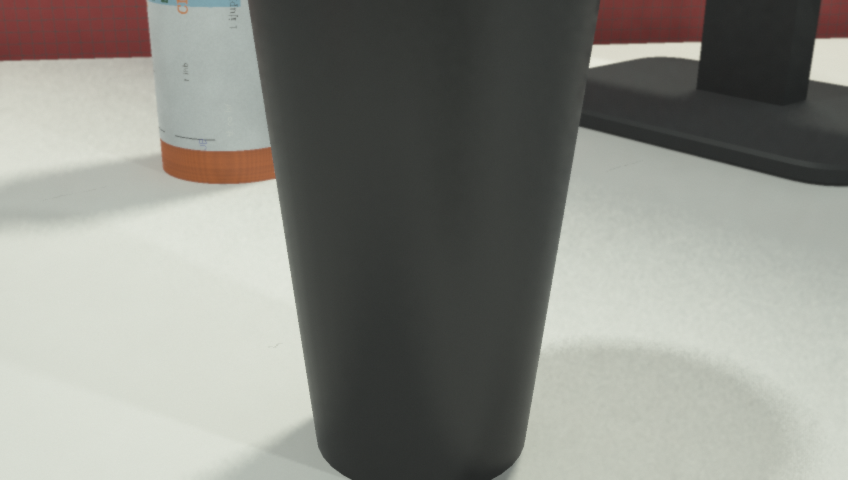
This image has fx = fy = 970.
What distance is the spot at (556, 165) from the camera at?
A. 0.356 meters B. 0.195 meters C. 0.649 meters D. 0.107 meters
=> B
What distance is the spot at (118, 22) from the camera at?
A. 1.332 meters B. 0.726 meters C. 2.444 meters
=> B
What distance is the spot at (834, 73) from the camera at?
A. 0.658 meters B. 0.101 meters C. 0.352 meters D. 0.188 meters
=> A
What distance is the spot at (531, 234) from the camera at?
A. 0.047 meters B. 0.075 meters C. 0.122 meters D. 0.197 meters
=> D
What distance is the spot at (393, 79) from the camera at?
A. 0.057 meters B. 0.099 meters C. 0.302 meters D. 0.173 meters
=> D
